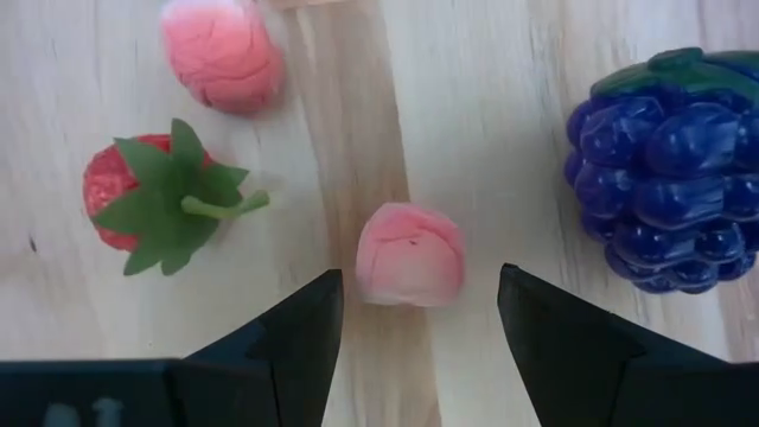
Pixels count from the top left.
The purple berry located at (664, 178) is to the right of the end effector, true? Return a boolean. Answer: True
